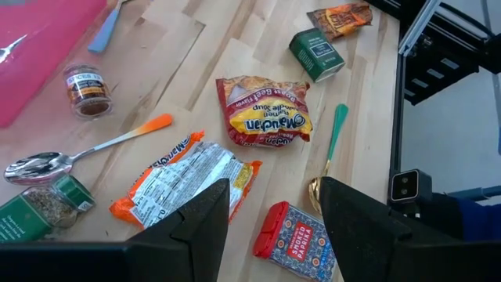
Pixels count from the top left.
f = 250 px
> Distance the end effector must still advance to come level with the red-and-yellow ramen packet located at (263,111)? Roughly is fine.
22 centimeters
